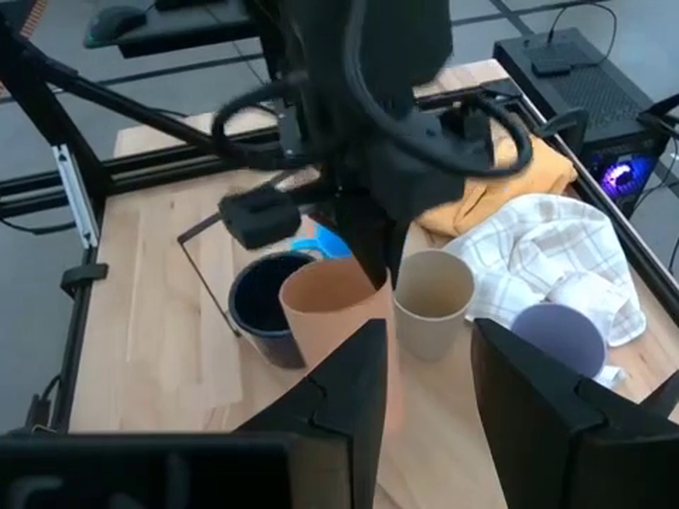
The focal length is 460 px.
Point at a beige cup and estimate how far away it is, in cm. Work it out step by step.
Pixel: (434, 284)
Endpoints: (414, 353), (445, 252)
Size in the image = √((445 − 414)² + (353 − 252)²) = 106 px
Real size ≈ 11.2 cm
Depth = focal length × real size / size in the image = 460 × 11.2 / 106 = 48.6 cm
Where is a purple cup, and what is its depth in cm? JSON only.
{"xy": [552, 325], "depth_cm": 40.0}
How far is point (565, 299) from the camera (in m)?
0.58
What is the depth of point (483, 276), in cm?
53.8
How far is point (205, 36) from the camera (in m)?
1.04
